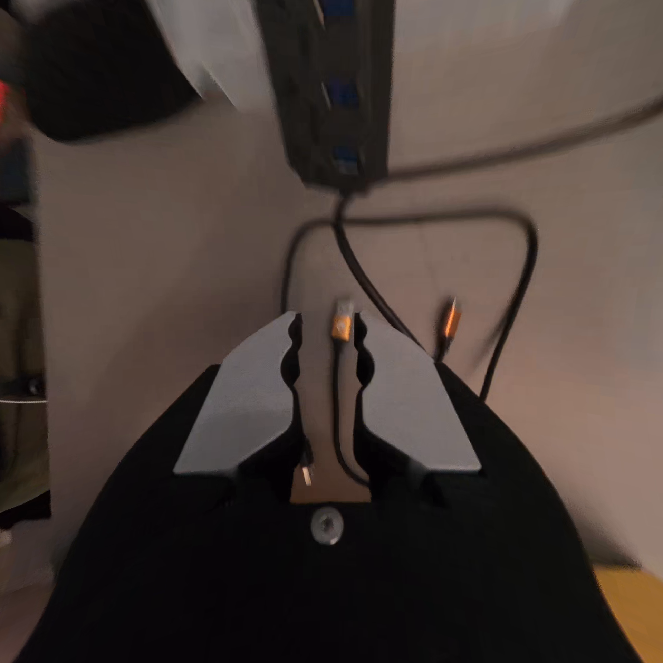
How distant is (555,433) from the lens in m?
0.205

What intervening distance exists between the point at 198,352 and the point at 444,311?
8.32 inches

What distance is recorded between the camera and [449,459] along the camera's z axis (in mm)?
65

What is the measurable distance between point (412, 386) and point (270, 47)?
136mm

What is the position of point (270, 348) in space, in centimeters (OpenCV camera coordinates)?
(-2.2, 0.6, 10.2)

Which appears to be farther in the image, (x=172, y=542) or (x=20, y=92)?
(x=20, y=92)

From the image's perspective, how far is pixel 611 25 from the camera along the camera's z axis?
20.8 centimetres

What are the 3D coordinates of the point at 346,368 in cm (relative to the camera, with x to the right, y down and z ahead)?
(1.3, 3.0, 22.8)

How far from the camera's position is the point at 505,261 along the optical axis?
0.214 meters

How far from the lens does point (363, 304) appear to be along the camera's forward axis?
228 millimetres

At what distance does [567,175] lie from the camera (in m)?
0.210

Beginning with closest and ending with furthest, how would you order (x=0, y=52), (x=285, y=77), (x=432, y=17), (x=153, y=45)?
(x=285, y=77), (x=432, y=17), (x=153, y=45), (x=0, y=52)

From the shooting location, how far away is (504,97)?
21.8 centimetres

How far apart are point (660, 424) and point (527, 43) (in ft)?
0.985

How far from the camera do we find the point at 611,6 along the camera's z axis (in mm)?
208

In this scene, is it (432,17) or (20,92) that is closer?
(432,17)

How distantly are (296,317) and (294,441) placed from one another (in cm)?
6.1
